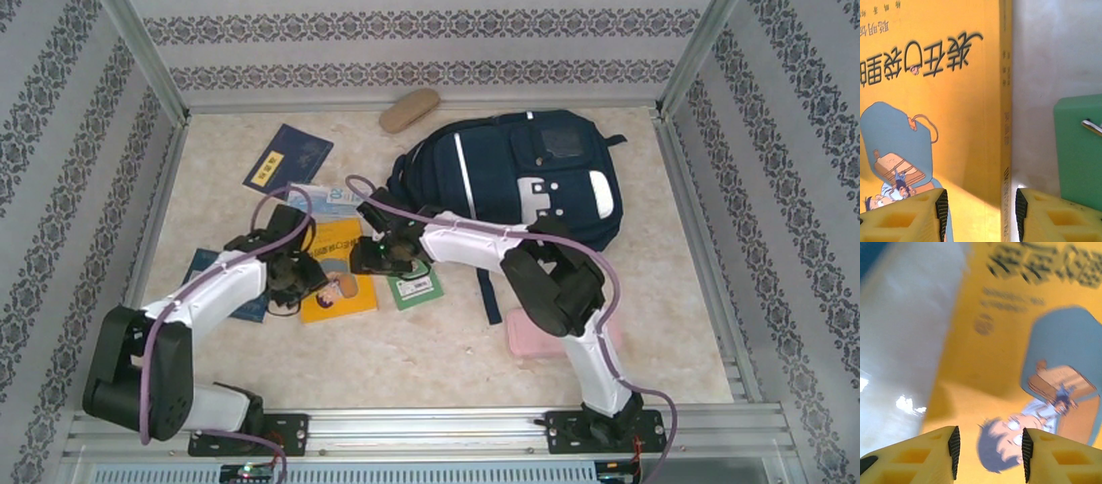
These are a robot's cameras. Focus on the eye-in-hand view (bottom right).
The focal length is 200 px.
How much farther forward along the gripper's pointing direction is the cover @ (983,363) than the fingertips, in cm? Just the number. 3
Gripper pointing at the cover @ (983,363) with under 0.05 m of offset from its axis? yes
